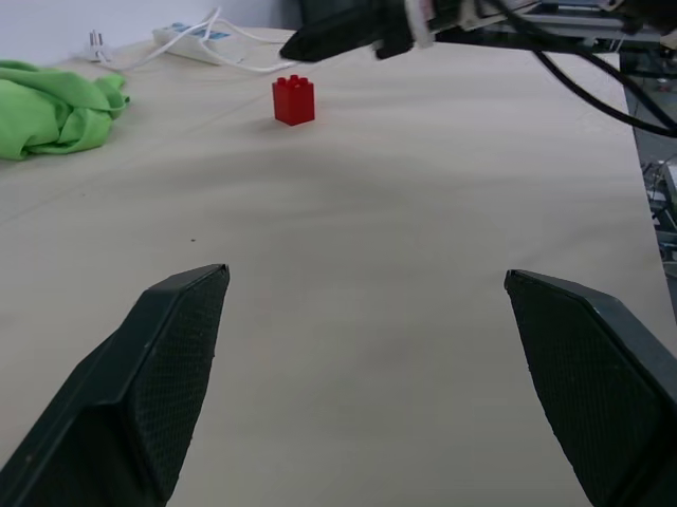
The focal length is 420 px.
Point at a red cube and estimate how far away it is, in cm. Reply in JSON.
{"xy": [294, 92], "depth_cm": 42.7}
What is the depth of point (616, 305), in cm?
7.2
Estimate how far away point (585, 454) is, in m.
0.069
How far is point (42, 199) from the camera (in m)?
0.337
